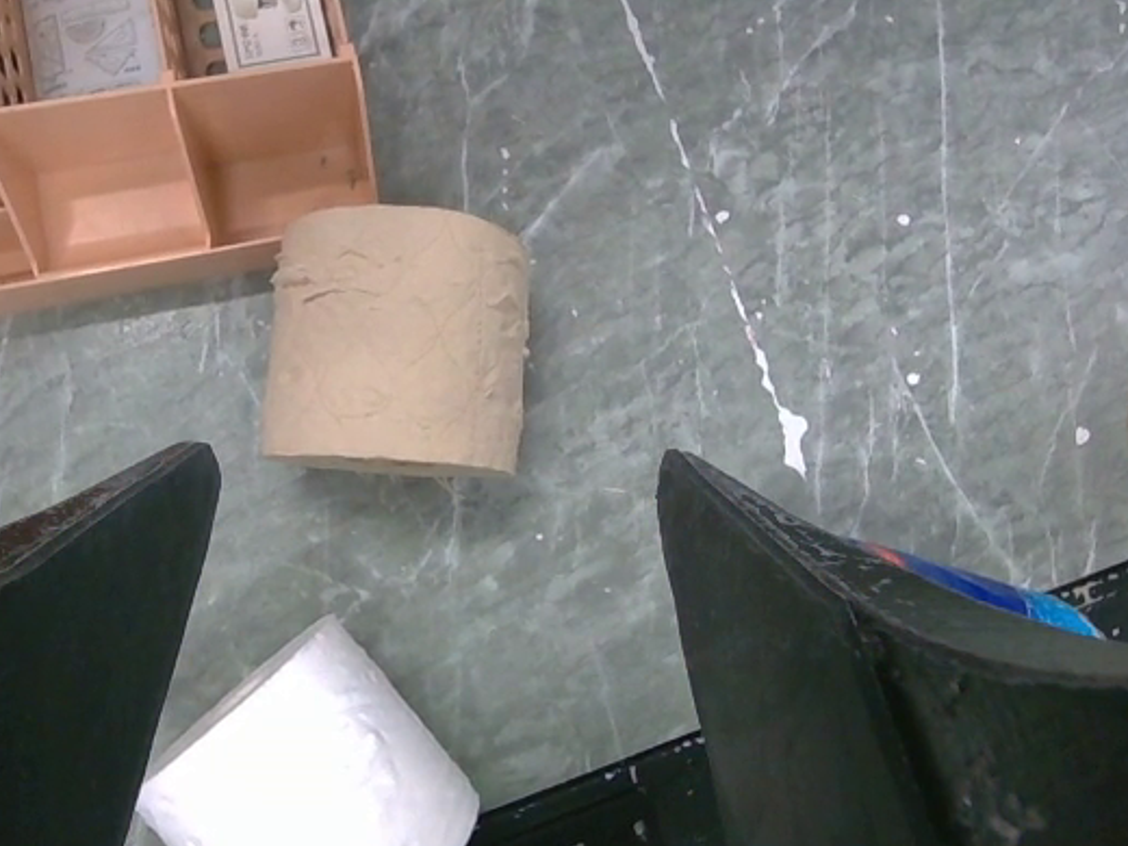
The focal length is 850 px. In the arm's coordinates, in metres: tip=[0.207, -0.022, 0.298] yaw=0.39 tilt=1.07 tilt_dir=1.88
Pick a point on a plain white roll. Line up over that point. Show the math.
Plain white roll: pixel (309, 775)
Spot straight below the gripper: (400, 510)
Gap right in the picture ≈ -0.037 m
Gap up in the picture ≈ -0.100 m
Picture right, in the arm's axes = (cos(yaw), sin(yaw)) = (cos(0.39), sin(0.39)) = (0.925, 0.380)
Picture up, in the arm's axes = (-sin(yaw), cos(yaw)) = (-0.380, 0.925)
Move = gap right * picture right + gap up * picture up = -0.037 * (0.925, 0.380) + (-0.100) * (-0.380, 0.925) = (0.004, -0.107) m
Goal = tip + move = (0.207, -0.022) + (0.004, -0.107) = (0.211, -0.129) m
Length of the move = sqrt(0.004^2 + (-0.107)^2) = 0.107 m
Lined up to begin with (within 0.02 m)? 0.107 >= 0.02, so no
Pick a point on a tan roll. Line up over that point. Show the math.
Tan roll: pixel (400, 319)
Spot straight below the gripper: (400, 510)
Gap right in the picture ≈ -0.005 m
Gap up in the picture ≈ 0.074 m
Picture right, in the arm's axes = (cos(yaw), sin(yaw)) = (cos(0.39), sin(0.39)) = (0.925, 0.380)
Picture up, in the arm's axes = (-sin(yaw), cos(yaw)) = (-0.380, 0.925)
Move = gap right * picture right + gap up * picture up = -0.005 * (0.925, 0.380) + 0.074 * (-0.380, 0.925) = (-0.033, 0.067) m
Goal = tip + move = (0.207, -0.022) + (-0.033, 0.067) = (0.174, 0.045) m
Length of the move = sqrt((-0.033)^2 + 0.067^2) = 0.075 m
Lined up to begin with (within 0.02 m)? 0.075 >= 0.02, so no
